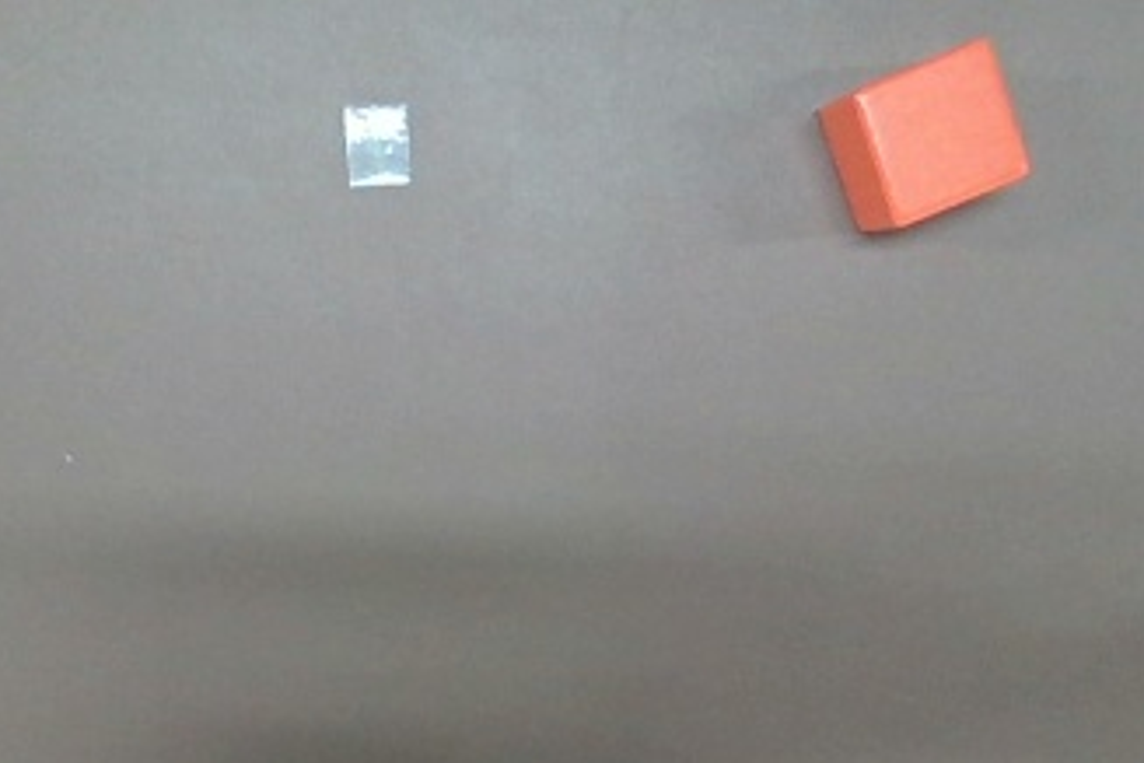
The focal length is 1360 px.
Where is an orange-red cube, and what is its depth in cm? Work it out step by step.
Position in the image: (925, 134)
Opposite edges: (897, 70), (954, 210)
Size in the image = √((954 − 897)² + (210 − 70)²) = 151 px
Real size ≈ 5.2 cm
Depth = focal length × real size / size in the image = 1360 × 5.2 / 151 = 46.8 cm
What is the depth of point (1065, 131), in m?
0.509
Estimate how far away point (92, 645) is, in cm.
56.1
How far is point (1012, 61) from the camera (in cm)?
50.4
